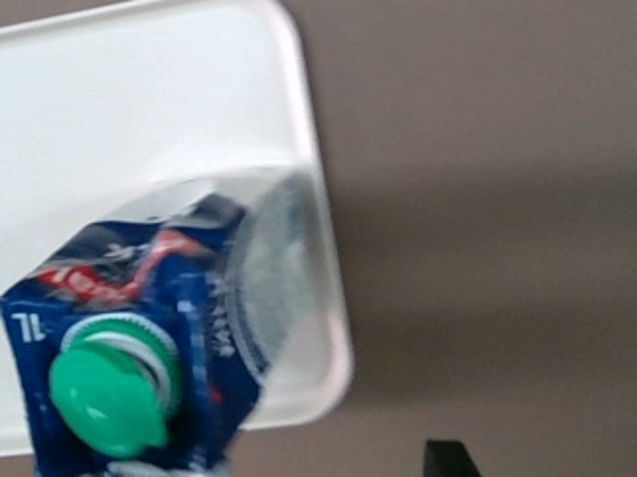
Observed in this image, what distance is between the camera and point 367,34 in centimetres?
35.7

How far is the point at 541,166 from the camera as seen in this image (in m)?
0.369

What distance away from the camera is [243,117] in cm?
36.4

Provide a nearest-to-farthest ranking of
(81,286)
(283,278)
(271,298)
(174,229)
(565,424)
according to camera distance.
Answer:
(81,286) < (174,229) < (271,298) < (283,278) < (565,424)

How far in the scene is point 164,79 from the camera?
36.4 cm

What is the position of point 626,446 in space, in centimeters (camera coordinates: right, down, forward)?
(15.2, 10.3, 40.0)

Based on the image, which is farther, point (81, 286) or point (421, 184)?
point (421, 184)

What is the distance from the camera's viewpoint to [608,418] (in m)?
0.396

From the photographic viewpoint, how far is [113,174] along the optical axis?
37.6 centimetres

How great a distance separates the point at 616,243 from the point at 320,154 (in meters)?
0.147

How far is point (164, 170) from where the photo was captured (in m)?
0.374

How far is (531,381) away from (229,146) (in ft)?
0.622

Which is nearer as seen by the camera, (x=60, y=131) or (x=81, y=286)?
(x=81, y=286)

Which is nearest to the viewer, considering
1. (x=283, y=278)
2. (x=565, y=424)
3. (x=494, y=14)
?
(x=283, y=278)

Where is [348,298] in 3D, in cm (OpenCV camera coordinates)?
(1.4, 2.9, 38.8)

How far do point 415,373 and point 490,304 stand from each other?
51 millimetres

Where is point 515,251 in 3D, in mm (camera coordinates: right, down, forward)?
(95, 6, 379)

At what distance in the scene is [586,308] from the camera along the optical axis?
1.259ft

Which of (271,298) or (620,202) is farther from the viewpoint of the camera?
(620,202)

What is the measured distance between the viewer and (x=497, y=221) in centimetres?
37.6

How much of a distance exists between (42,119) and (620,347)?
1.008 feet

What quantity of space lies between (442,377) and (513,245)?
7.6 cm

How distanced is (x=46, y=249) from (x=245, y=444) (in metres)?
0.146
